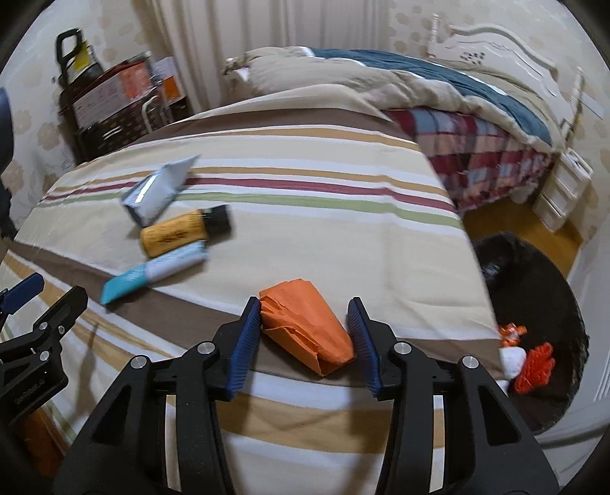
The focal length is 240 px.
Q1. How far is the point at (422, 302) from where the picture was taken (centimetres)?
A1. About 12.3 centimetres.

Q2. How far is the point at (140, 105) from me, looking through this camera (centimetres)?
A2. About 73.8 centimetres.

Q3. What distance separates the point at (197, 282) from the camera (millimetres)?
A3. About 139 millimetres.

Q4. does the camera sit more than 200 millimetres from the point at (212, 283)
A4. No.

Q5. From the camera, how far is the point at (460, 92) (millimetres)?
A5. About 406 millimetres.

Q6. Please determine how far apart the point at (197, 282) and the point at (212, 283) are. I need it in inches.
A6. About 0.4 inches.

